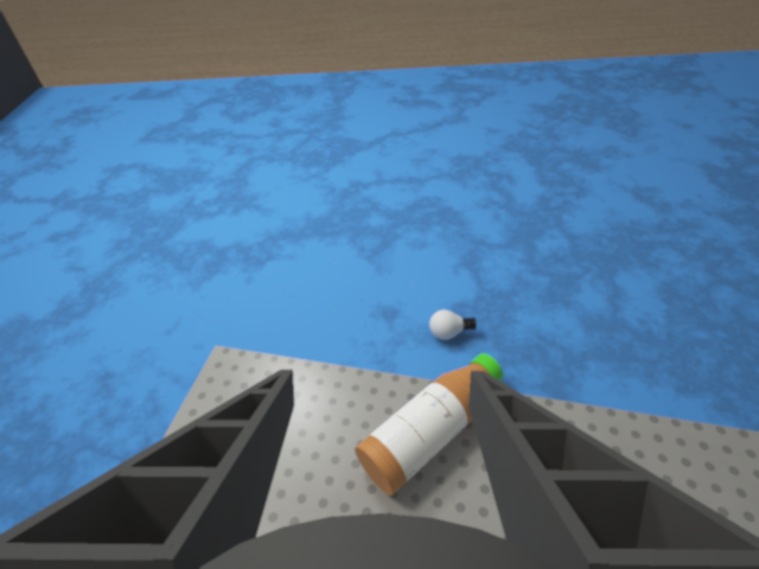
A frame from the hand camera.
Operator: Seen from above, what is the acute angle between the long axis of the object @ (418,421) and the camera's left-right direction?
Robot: 41 degrees.
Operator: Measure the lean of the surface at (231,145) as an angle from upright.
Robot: 90 degrees.
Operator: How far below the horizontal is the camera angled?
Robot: 46 degrees.
